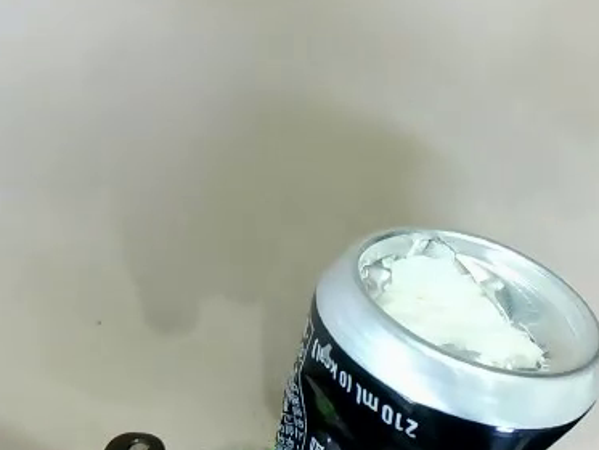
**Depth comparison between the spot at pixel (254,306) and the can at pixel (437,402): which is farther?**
spot at pixel (254,306)

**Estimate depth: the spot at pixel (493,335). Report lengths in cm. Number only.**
9

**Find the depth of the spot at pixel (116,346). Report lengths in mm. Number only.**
158

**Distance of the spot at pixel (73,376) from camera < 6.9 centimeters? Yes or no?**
no

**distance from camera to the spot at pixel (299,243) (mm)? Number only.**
153

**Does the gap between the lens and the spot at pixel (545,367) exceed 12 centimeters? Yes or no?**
no

